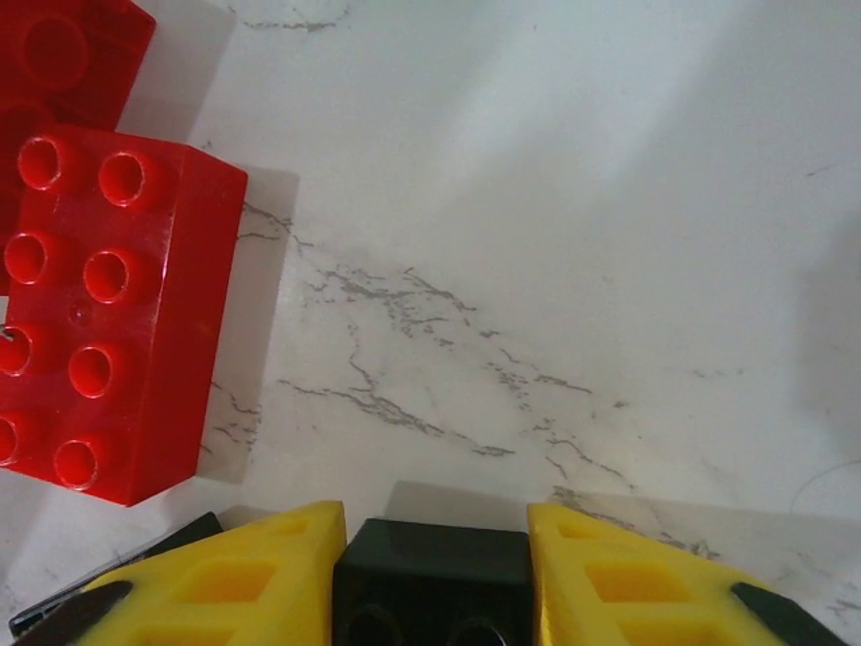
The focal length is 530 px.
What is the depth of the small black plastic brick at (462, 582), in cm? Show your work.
Physical size ≈ 2.9 cm
Opposite edges: (334, 582), (532, 582)
Size in pixels = 532 - 334 = 198 px
Depth = focal length * physical size / size in pixels = 530 * 2.9 / 198 = 7.8 cm
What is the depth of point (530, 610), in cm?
7.4
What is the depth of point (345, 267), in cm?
10.2
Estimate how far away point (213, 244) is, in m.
0.099
